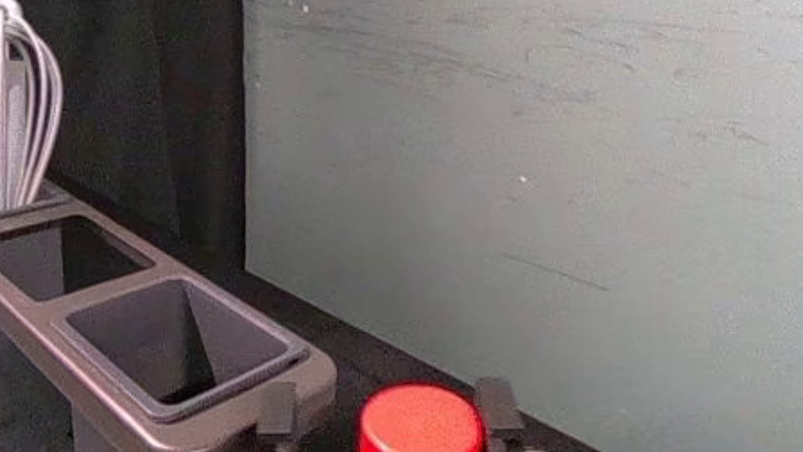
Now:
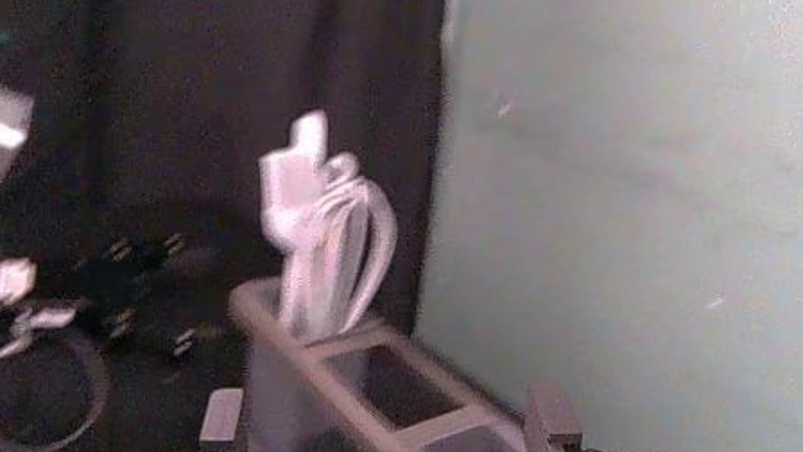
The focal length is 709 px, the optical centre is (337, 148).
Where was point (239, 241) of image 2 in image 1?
hidden
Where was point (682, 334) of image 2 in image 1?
[496, 215]
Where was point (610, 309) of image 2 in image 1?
[427, 202]
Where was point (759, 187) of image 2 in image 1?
[552, 51]
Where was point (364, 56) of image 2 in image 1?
out of view
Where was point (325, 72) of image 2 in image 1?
out of view
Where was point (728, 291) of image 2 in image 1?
[534, 163]
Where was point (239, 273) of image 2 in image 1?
hidden
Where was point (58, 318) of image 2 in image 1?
out of view
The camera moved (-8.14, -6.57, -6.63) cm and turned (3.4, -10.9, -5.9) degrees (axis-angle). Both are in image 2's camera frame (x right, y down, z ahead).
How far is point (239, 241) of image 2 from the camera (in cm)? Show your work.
In image 1: hidden, so can't triangulate
Depth by eye ≈ 88.8 cm
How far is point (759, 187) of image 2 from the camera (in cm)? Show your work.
In image 1: (552, 51)
Lens distortion: small
Corrected for the turn = (552, 51) rotated by (-3.4, 10.9, 5.9) degrees = (716, 119)
Shift in y = 119 − 187 = -68 px
Pixels from centre = 119 − 148 = -29 px
Depth = (focal length × move down − pixels from centre × move ahead) ÷ shift = (709 × (-6.57) − (-29) × (-6.63)) ÷ (-68) = (-4658.13 − 192.27) ÷ (-68) = -4850.4 ÷ (-68) = 71.3 cm
